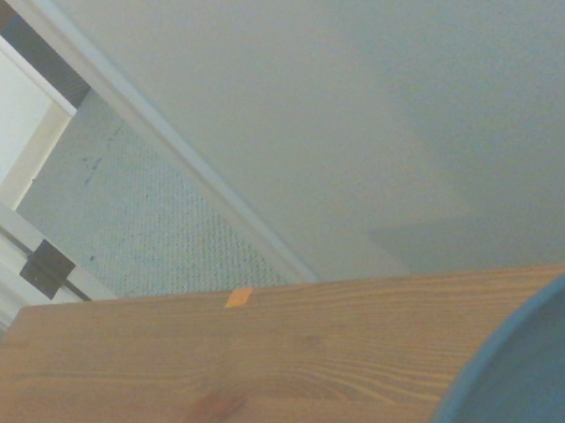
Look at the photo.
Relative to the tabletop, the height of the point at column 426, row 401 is zero inches.
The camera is thirteen inches above the tabletop.
